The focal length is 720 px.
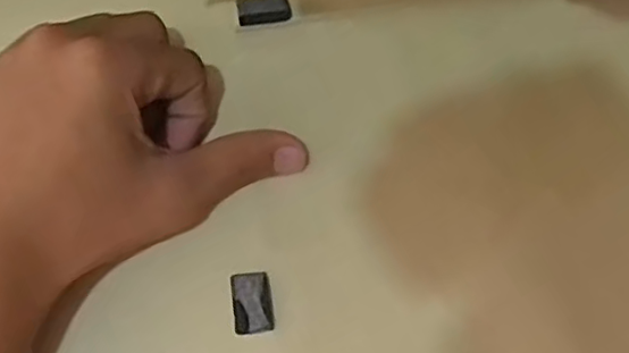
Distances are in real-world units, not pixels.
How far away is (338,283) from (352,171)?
48 mm

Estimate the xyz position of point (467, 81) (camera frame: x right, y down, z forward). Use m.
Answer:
(0.067, -0.042, 0.314)

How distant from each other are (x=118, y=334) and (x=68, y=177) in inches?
2.45

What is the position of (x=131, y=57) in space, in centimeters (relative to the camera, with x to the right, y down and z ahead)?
(-6.5, -4.2, 25.3)

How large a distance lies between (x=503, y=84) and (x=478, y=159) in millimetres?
39

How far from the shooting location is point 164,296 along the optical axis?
0.888 ft

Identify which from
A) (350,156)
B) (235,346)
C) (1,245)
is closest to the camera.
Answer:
(1,245)

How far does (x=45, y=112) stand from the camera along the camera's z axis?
0.243 metres

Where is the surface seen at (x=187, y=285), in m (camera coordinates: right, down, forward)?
(-0.048, 0.041, 0.273)

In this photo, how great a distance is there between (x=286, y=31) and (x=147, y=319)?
0.142 metres

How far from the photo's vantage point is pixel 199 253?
11.00 inches

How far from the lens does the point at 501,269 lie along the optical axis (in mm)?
277

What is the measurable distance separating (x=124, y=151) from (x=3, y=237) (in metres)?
0.049

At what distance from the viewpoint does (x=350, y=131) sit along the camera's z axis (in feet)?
0.993

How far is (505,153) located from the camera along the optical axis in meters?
0.299

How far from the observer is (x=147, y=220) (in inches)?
10.21

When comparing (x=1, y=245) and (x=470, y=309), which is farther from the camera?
(x=470, y=309)

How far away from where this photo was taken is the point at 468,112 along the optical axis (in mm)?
307

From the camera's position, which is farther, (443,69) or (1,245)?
(443,69)

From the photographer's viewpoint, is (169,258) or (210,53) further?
(210,53)

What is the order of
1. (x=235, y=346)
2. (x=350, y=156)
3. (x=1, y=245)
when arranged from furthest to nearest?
1. (x=350, y=156)
2. (x=235, y=346)
3. (x=1, y=245)

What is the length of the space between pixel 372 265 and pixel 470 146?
0.220 ft

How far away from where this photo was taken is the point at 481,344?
266 millimetres
